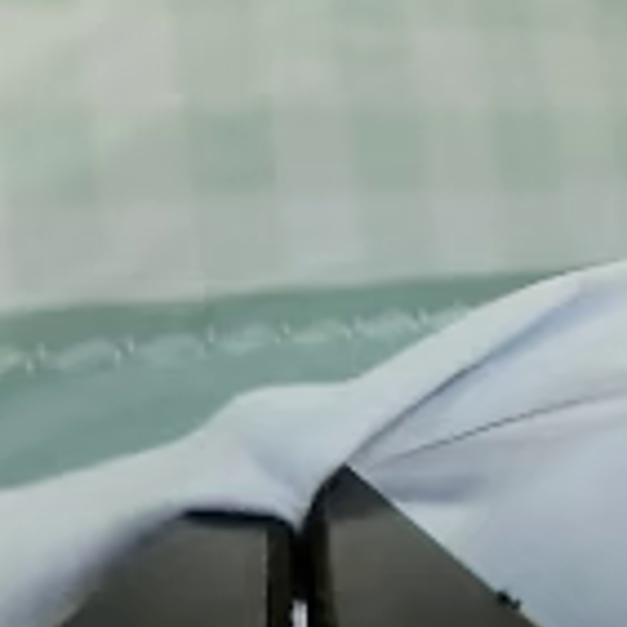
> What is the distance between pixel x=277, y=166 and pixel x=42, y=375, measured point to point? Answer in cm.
That's roughly 13.6 cm.
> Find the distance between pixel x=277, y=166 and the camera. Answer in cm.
About 46.0 cm.
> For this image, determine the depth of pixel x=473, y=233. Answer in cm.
50.0 cm, roughly.
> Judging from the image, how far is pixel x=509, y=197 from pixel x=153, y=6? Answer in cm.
Straight line: 18.8 cm.
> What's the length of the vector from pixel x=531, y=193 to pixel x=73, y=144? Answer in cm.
Somewhere around 22.4 cm.
